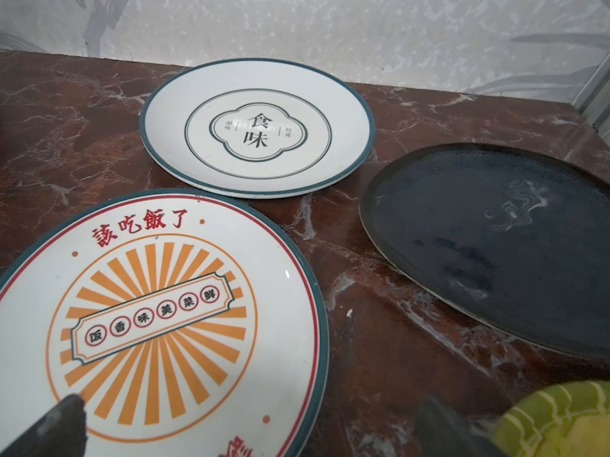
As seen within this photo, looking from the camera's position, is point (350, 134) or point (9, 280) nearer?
point (9, 280)

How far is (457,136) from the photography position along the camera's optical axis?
1.126 feet

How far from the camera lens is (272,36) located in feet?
1.29

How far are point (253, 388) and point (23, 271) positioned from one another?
14.4 cm

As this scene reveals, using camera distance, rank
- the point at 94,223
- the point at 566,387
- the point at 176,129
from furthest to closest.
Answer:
the point at 176,129 > the point at 94,223 > the point at 566,387

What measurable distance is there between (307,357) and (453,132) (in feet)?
0.89

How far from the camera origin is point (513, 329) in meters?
0.19

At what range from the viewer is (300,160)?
0.28 m

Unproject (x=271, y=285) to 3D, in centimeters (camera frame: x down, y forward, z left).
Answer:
(3.1, 19.4, 2.1)

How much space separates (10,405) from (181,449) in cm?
8.2

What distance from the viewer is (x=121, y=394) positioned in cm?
14.9

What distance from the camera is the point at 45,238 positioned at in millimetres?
178

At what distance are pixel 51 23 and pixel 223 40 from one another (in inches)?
9.03

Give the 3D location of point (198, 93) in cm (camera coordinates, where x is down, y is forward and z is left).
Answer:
(-12.6, 31.6, 10.8)

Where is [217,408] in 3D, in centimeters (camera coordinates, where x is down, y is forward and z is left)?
(7.9, 15.2, 4.2)

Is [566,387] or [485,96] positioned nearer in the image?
[566,387]

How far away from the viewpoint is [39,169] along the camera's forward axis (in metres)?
0.24

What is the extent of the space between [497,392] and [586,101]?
379 millimetres

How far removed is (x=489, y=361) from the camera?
19.9 cm

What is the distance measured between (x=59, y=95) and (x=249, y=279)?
29.6 cm

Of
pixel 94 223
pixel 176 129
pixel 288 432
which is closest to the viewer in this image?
pixel 288 432

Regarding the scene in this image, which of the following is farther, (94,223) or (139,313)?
(94,223)

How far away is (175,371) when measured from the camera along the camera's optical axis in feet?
0.52
